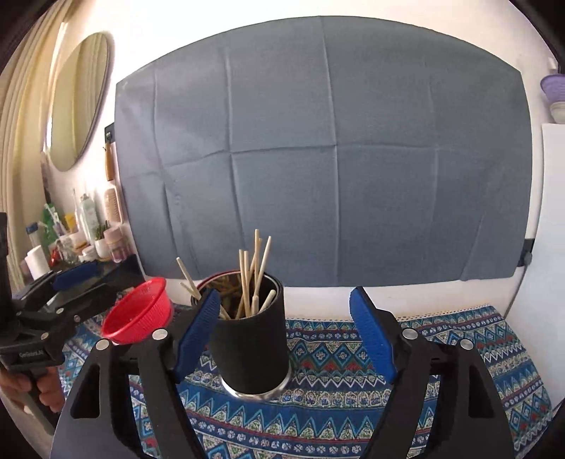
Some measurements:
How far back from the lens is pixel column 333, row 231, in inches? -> Approximately 16.8 in.
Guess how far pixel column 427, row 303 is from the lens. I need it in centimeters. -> Approximately 39.0 cm.
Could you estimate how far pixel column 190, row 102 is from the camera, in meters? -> Approximately 0.384 m.
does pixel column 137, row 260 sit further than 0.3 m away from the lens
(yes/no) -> Yes.
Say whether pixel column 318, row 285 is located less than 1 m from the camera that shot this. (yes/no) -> Yes.
